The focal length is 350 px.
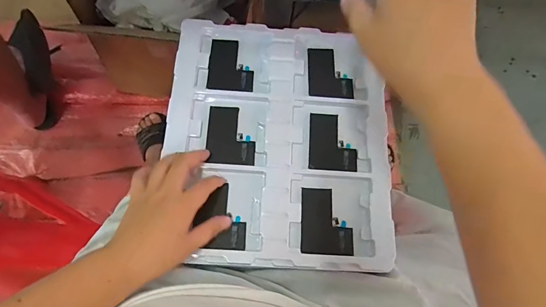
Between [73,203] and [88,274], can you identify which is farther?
[73,203]

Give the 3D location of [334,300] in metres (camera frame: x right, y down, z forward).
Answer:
(0.071, 0.168, 0.405)

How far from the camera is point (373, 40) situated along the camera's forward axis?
25.2cm

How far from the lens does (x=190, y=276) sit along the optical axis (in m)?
0.368

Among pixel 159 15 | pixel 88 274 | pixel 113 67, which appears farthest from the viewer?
pixel 113 67

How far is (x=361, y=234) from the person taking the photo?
16.34 inches

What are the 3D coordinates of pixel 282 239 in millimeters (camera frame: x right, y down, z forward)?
(11, 98, 403)

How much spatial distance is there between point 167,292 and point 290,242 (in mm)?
146

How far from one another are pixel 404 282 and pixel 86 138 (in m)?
0.937

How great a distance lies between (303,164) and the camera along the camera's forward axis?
1.438ft

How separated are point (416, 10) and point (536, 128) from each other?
47.01 inches

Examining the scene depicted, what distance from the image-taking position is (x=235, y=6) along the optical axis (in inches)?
34.00

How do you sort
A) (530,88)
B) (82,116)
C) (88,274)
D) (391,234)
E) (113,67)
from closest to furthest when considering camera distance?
1. (88,274)
2. (391,234)
3. (113,67)
4. (82,116)
5. (530,88)

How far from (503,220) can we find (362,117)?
26.7 cm

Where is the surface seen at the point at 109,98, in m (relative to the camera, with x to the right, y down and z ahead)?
(-0.466, -0.156, 1.005)

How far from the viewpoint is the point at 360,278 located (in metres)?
0.416

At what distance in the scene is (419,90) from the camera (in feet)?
0.783

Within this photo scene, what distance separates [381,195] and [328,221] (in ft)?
0.231

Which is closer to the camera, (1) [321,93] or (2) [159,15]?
(1) [321,93]

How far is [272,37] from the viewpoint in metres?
0.486

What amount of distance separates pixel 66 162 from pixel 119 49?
0.371 metres

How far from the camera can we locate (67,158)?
1001 millimetres
